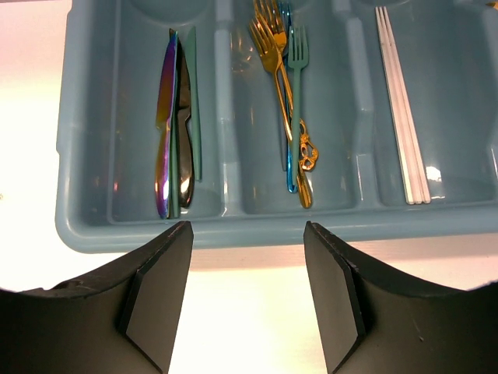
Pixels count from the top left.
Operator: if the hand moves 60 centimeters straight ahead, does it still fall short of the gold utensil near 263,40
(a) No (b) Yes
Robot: a
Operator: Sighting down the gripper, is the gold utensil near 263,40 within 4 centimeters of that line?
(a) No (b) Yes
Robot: b
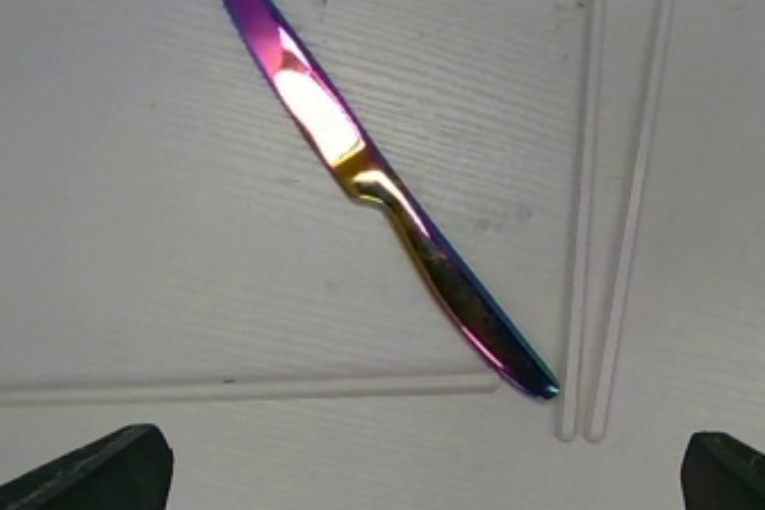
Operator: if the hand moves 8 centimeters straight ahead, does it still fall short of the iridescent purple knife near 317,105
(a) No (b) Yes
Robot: b
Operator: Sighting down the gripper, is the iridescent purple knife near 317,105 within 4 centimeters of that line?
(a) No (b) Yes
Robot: a
